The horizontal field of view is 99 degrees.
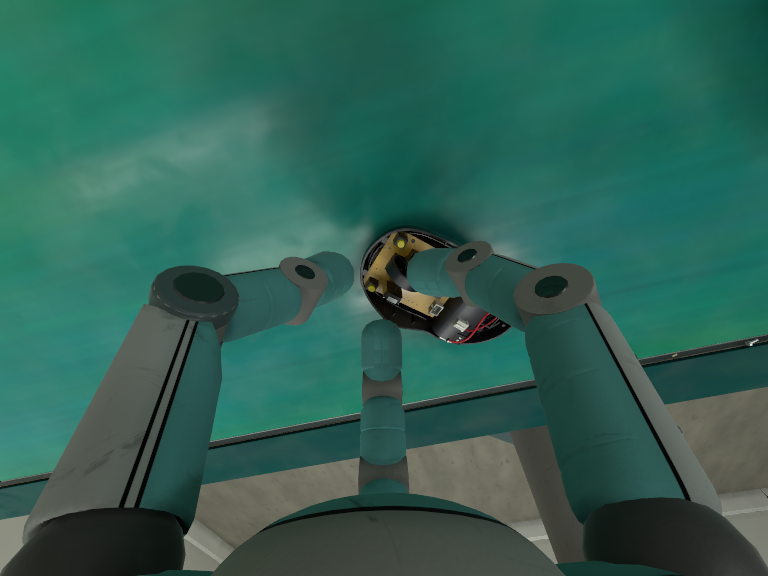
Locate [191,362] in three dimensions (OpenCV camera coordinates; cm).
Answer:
(-4.3, 1.7, 7.4)

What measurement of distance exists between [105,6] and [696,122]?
263 millimetres

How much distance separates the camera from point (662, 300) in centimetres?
21.5

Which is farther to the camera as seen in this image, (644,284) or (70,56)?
(644,284)

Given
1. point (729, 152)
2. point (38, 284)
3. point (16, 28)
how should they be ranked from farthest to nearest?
1. point (38, 284)
2. point (729, 152)
3. point (16, 28)

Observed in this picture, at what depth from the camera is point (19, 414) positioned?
266mm

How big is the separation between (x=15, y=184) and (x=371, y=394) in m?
0.210

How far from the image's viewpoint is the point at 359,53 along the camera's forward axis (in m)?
0.141

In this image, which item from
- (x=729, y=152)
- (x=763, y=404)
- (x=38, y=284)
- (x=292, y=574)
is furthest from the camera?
(x=763, y=404)

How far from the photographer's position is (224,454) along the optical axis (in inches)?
11.69

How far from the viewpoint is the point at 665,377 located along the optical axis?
0.825 ft

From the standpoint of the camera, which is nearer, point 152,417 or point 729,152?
point 152,417

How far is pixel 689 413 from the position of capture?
148.9 centimetres

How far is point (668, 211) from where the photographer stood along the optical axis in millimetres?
182

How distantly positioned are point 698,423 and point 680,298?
192.7cm

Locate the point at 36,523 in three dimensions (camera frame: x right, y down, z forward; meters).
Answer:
(-0.051, 0.035, 0.049)

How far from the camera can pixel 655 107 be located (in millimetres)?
154

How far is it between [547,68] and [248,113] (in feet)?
0.445

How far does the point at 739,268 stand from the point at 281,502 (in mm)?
2212

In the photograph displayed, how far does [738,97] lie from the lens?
15.3 cm

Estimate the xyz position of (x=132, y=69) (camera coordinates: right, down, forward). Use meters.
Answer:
(-0.109, -0.094, 0.143)

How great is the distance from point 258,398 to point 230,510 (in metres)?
2.182

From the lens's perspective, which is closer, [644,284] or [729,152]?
[729,152]
